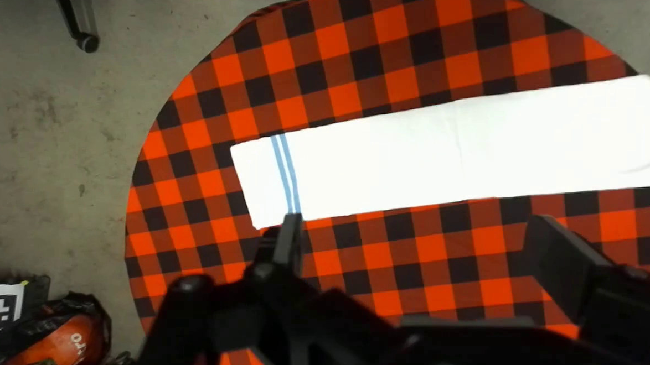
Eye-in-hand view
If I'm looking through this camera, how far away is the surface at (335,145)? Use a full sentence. The surface at (335,145) has a depth from the camera of 593 mm.
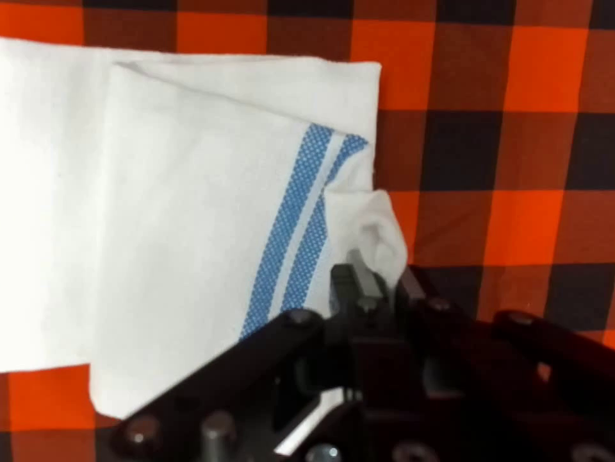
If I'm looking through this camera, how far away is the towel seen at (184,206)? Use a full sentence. The towel seen at (184,206) has a depth from the camera of 214 mm.
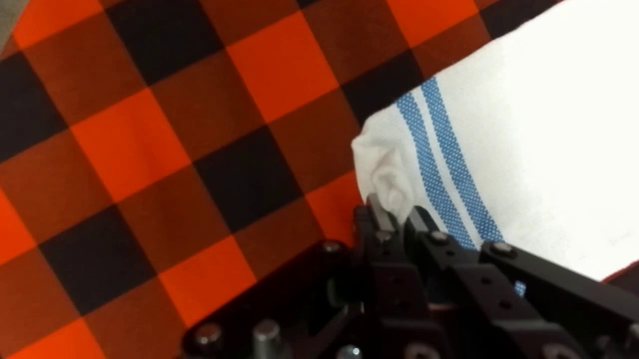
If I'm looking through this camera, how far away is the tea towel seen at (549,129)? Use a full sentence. The tea towel seen at (549,129) has a depth from the camera of 183 mm.
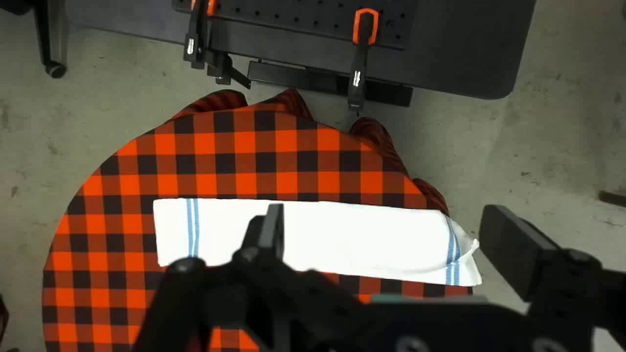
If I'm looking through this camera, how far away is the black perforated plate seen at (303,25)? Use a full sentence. The black perforated plate seen at (303,25) has a depth from the camera of 616 mm.
